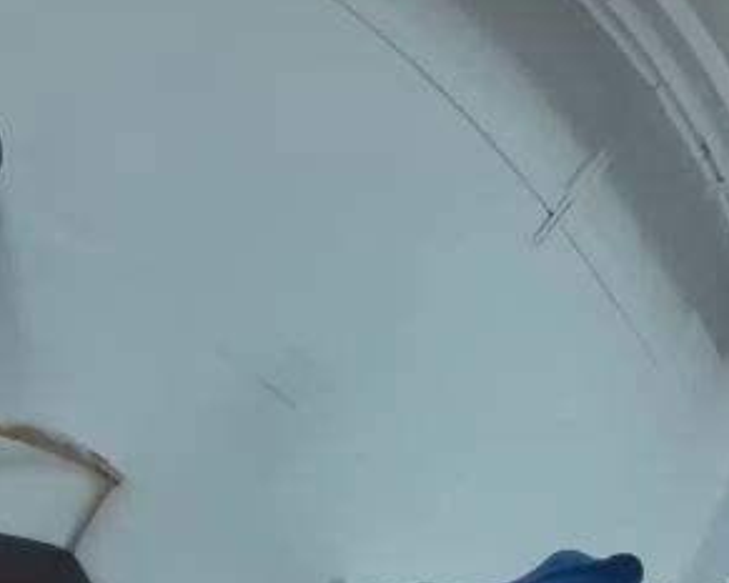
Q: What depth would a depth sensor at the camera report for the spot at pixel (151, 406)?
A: Depth: 2.9 feet.
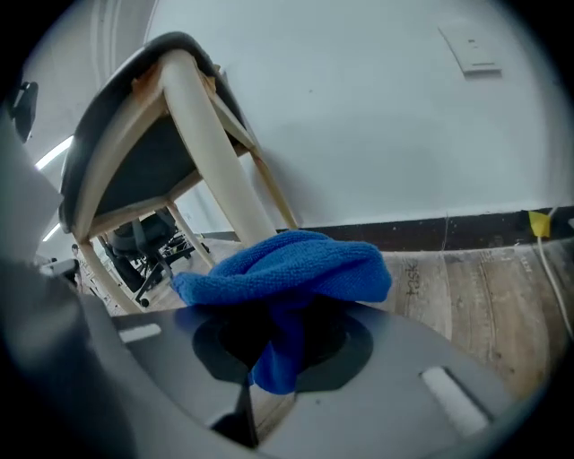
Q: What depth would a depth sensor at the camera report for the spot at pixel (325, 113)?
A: Depth: 0.7 feet.
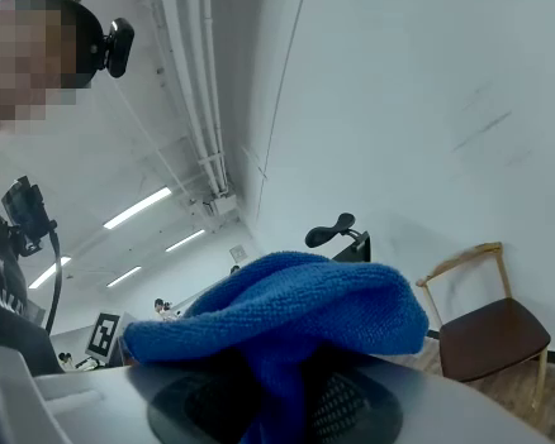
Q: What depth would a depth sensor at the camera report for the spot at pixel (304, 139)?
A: Depth: 4.9 feet.
